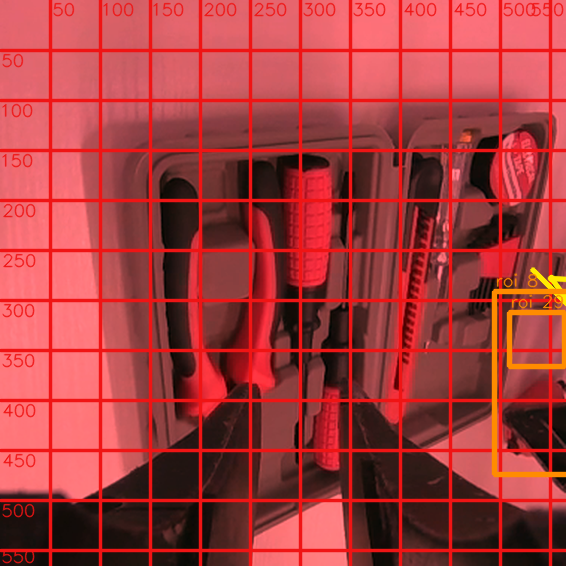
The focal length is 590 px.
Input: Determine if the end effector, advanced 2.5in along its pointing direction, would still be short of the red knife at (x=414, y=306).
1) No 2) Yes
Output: 2)
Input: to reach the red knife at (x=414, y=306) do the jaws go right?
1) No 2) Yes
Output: 2)
